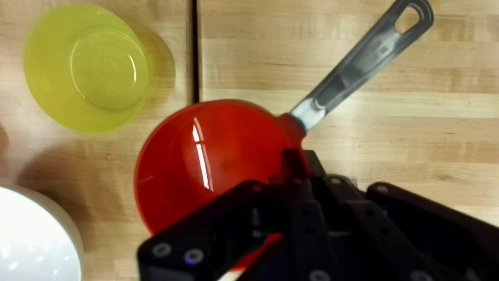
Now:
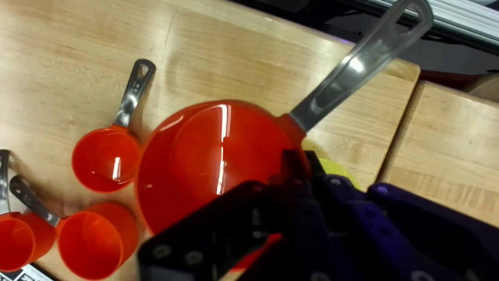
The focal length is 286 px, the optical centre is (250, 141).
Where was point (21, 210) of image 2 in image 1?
out of view
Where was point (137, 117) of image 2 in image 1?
out of view
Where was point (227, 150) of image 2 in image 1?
moved
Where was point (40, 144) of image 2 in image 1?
out of view
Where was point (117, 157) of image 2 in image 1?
out of view
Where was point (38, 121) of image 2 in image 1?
out of view
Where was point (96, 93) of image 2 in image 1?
out of view
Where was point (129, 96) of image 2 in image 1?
out of view
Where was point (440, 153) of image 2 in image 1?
out of view
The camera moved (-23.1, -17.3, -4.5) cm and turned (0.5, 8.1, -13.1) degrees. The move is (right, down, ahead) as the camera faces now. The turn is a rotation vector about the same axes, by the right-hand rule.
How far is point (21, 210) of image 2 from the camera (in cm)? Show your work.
Same point in image 1: out of view, so can't triangulate
Estimated depth ~ 31.3 cm
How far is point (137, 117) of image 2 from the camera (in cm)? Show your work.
Same point in image 1: out of view, so can't triangulate
Estimated depth ~ 30.5 cm
